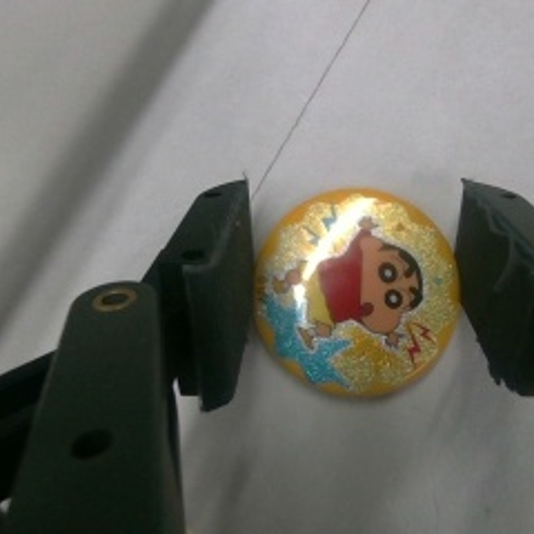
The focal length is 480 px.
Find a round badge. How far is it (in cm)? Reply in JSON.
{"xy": [357, 285], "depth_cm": 9.1}
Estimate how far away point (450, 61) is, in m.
0.115
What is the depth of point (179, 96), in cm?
11.3
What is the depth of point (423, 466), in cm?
10.1
